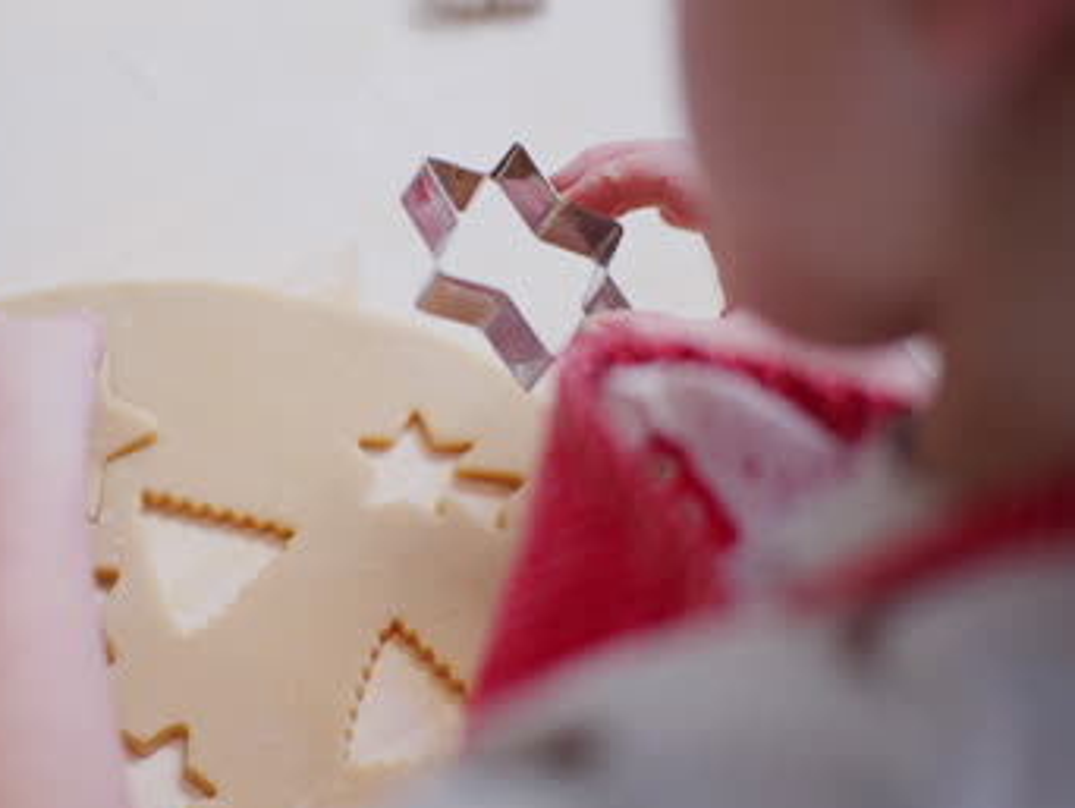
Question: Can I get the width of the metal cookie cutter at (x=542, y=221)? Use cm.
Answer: Close to 6.0cm.

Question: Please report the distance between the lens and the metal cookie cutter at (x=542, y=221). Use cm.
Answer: Somewhere near 64.4cm.

